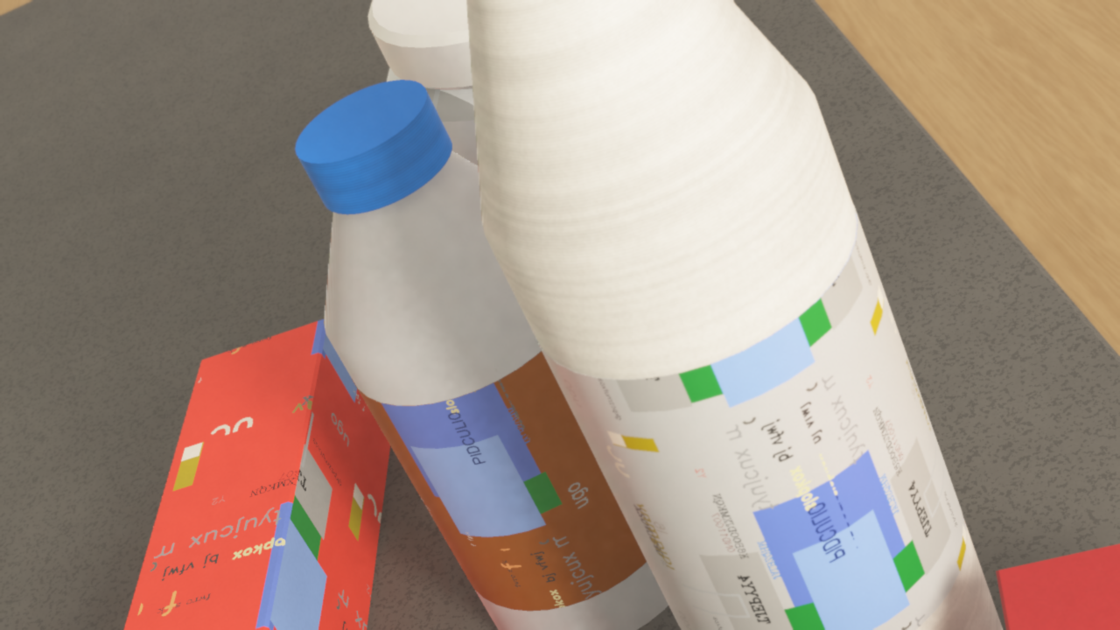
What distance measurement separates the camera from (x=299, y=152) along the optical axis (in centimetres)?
35.9

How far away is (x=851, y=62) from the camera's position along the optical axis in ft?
1.903

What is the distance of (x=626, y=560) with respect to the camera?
398 millimetres

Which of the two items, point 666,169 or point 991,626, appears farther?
point 991,626

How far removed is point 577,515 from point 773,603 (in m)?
0.084

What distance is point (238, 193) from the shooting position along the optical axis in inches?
26.93

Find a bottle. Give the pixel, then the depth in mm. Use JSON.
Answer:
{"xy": [464, 373], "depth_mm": 362}

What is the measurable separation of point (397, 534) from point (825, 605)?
0.606 ft

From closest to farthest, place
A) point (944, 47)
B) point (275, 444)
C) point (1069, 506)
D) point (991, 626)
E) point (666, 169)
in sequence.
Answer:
1. point (666, 169)
2. point (991, 626)
3. point (1069, 506)
4. point (275, 444)
5. point (944, 47)

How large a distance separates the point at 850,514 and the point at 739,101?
79 millimetres

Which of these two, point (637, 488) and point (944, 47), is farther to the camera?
point (944, 47)

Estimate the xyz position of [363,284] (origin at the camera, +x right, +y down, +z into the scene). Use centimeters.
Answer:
(-4.1, -0.6, 36.2)

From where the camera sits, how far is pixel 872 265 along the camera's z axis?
0.988 feet

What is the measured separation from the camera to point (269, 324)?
1.940 ft

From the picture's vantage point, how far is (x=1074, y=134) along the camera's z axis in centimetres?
164.3

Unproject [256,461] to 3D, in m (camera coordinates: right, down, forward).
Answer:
(-0.077, 0.037, 0.443)

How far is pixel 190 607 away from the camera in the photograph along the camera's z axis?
40.5 centimetres

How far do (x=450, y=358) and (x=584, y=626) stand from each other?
82 millimetres
